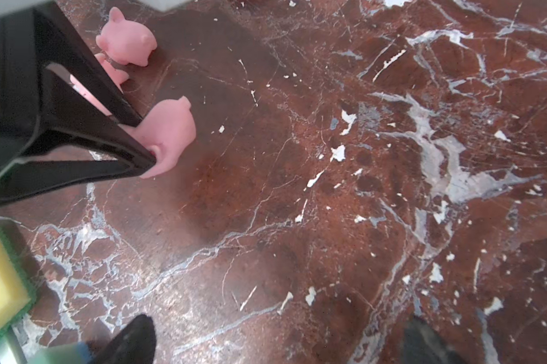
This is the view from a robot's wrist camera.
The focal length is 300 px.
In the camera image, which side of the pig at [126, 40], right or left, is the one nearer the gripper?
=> right
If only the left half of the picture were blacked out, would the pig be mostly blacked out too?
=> yes
